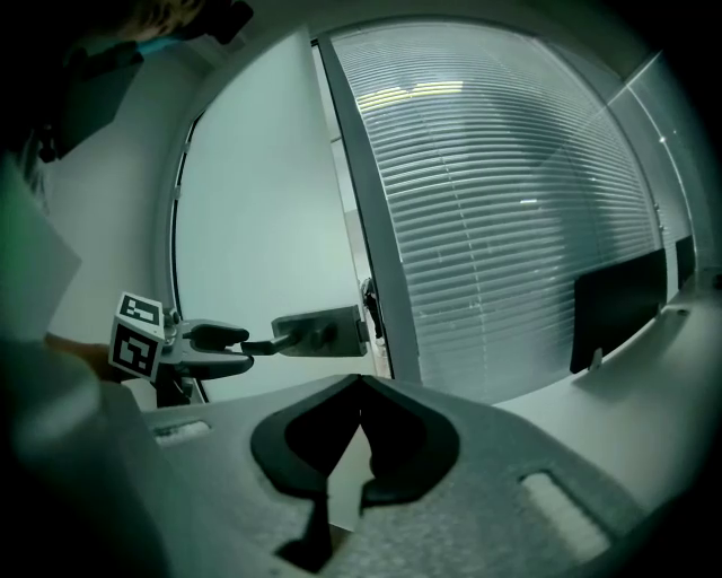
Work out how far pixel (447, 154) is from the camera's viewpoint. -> The estimated depth of pixel (447, 154) from the camera is 30.2 centimetres.
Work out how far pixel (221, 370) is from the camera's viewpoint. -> The estimated depth of pixel (221, 370) from the camera is 17.2 centimetres.
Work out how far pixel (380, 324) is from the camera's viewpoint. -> The estimated depth of pixel (380, 324) from the camera is 34.9 centimetres.
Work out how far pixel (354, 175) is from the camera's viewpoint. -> The estimated depth of pixel (354, 175) from the camera is 34.3 centimetres.
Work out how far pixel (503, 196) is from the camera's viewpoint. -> The estimated depth of pixel (503, 196) from the camera is 28.4 centimetres.
